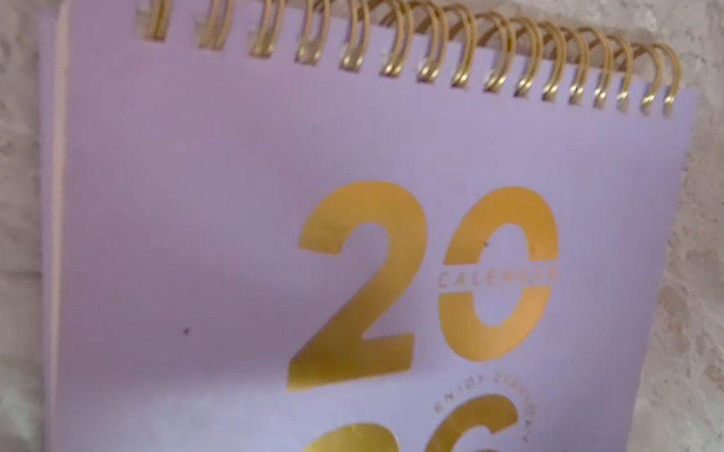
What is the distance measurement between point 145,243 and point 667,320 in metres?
0.18

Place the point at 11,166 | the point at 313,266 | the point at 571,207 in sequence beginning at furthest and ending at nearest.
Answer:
the point at 571,207 → the point at 313,266 → the point at 11,166

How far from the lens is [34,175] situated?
0.259 ft

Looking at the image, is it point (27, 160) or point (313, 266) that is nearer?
point (27, 160)

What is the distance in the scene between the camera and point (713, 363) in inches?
8.87

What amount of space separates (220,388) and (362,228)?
0.04 m

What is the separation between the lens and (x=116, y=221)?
7.8cm

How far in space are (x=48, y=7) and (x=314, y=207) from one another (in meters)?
0.05

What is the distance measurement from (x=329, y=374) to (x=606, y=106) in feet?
0.30

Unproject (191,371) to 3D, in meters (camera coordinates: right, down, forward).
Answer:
(-0.029, 0.023, 0.090)

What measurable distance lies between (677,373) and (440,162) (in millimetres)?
147

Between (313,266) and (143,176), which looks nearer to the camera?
(143,176)

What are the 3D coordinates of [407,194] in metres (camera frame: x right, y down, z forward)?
(0.008, -0.006, 0.110)

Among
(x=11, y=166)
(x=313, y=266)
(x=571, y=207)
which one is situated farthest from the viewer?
(x=571, y=207)

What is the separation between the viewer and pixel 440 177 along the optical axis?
0.11 metres

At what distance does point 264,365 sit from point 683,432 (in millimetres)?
188

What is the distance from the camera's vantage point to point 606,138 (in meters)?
0.15

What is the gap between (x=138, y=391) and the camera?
0.09 meters

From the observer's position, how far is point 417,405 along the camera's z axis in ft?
0.41

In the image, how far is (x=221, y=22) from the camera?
0.272ft

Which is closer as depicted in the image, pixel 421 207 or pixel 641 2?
pixel 421 207

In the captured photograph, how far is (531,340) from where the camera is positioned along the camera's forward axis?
14.3 cm

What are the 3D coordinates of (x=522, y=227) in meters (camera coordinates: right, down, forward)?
(0.035, 0.000, 0.133)
